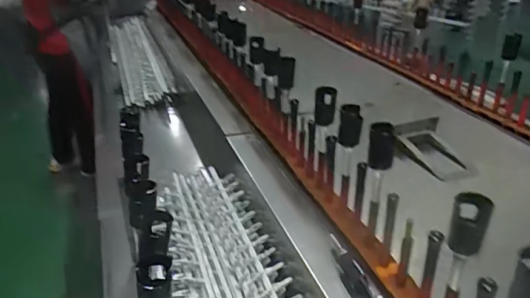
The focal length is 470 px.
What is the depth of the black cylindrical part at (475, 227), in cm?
57.5
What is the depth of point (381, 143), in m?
0.73
